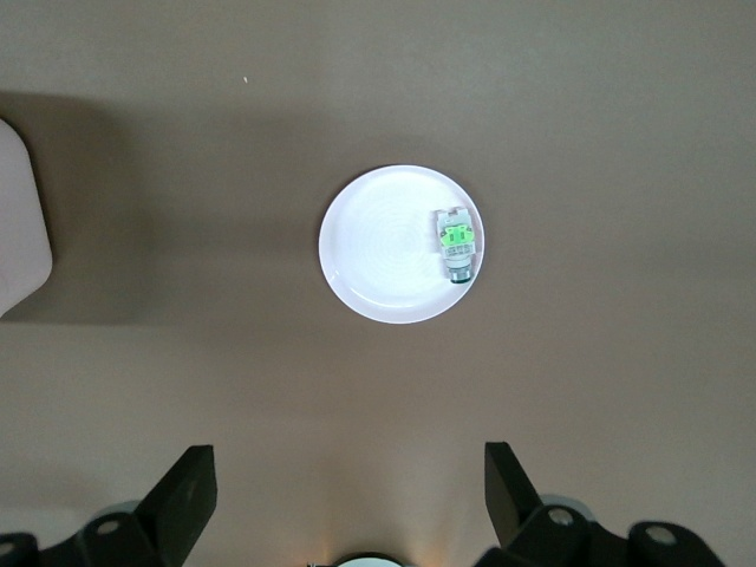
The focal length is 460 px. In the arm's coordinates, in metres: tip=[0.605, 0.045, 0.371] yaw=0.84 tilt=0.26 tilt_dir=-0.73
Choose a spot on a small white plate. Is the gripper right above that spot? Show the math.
Small white plate: pixel (382, 262)
Where the gripper would land: (366, 217)
Offset right in the picture ≈ 0.017 m
Offset up in the picture ≈ -0.053 m
Picture right, in the arm's axes = (cos(yaw), sin(yaw)) = (cos(0.84), sin(0.84)) = (0.667, 0.745)
Picture up, in the arm's axes = (-sin(yaw), cos(yaw)) = (-0.745, 0.667)
Move = offset right × picture right + offset up × picture up = 0.017 × (0.667, 0.745) + (-0.053) × (-0.745, 0.667) = (0.051, -0.023) m
Target = tip + move = (0.605, 0.045) + (0.051, -0.023) = (0.656, 0.022) m
Length of the move = √(0.051² + (-0.023)²) = 0.056 m
Lined up (within 0.02 m)? 0.056 ≥ 0.02, so no
